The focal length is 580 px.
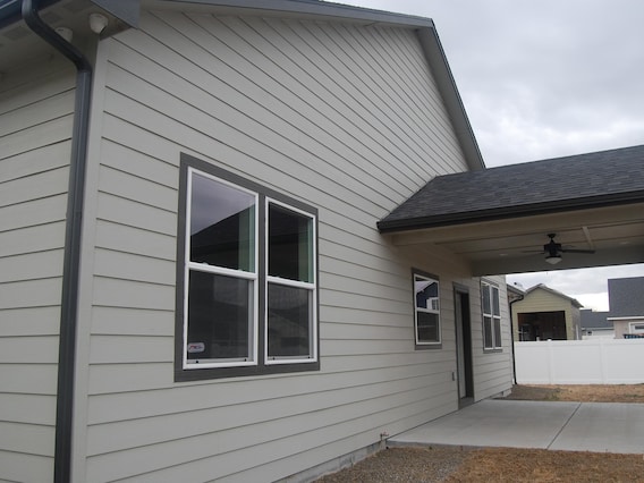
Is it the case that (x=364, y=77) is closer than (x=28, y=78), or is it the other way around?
(x=28, y=78)

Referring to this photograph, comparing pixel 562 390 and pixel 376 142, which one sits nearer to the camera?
pixel 376 142

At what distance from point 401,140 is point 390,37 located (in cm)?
164

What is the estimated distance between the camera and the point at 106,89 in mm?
3637

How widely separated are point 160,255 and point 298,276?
191 cm

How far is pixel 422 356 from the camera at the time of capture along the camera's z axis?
28.1ft

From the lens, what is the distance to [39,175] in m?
3.65

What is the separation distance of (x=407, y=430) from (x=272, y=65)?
500 centimetres

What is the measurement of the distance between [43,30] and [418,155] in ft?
23.3

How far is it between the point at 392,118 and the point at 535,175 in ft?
7.38

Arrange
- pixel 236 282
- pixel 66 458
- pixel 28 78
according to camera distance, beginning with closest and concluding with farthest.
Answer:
pixel 66 458, pixel 28 78, pixel 236 282

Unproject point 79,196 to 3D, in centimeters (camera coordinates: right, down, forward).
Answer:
(-141, -26, 339)

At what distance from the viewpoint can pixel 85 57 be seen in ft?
11.6

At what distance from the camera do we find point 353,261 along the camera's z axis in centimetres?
665

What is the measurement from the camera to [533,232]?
7.37 meters

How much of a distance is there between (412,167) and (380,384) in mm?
3734

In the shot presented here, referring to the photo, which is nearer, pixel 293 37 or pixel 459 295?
pixel 293 37

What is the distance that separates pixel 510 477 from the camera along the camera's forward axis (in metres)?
5.32

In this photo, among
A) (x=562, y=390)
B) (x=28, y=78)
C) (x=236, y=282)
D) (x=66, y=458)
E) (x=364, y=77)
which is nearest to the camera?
(x=66, y=458)

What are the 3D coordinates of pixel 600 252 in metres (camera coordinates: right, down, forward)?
(4.96, 0.19, 10.13)

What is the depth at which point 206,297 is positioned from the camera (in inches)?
169

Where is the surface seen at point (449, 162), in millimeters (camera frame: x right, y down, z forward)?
(2609, -1611, 11699)

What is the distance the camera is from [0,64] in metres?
3.96
